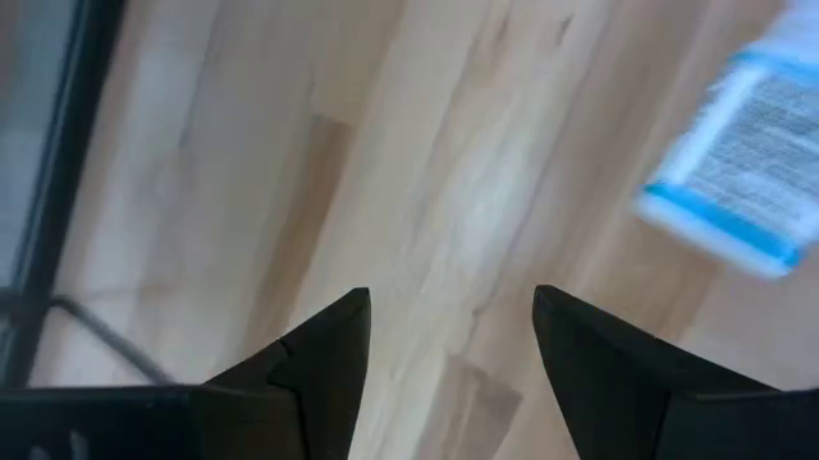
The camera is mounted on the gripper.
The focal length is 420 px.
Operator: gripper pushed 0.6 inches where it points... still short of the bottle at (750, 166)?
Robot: yes
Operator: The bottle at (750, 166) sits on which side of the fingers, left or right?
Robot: right
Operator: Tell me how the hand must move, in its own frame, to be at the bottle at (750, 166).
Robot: 3.6 inches right; 1.3 inches up; 1.0 inches forward
